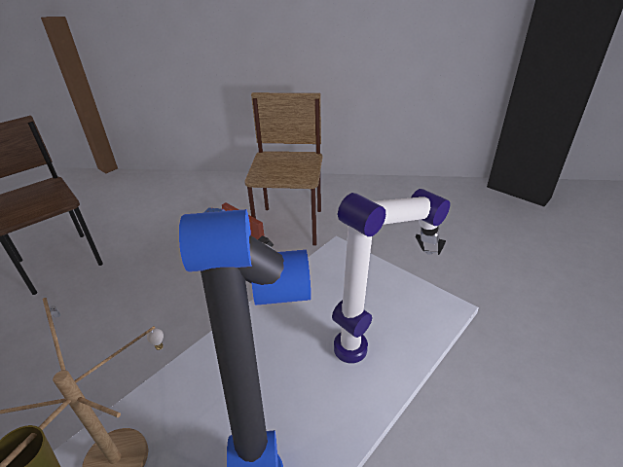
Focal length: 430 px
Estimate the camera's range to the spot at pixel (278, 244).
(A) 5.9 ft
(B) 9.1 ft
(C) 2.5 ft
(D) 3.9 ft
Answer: B
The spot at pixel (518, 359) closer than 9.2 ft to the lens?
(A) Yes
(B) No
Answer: A
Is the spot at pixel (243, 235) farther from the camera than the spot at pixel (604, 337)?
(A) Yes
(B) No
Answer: B
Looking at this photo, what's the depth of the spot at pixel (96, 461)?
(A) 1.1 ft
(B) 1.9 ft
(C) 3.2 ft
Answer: C
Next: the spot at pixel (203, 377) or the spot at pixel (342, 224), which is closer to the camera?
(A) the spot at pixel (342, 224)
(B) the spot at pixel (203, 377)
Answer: B
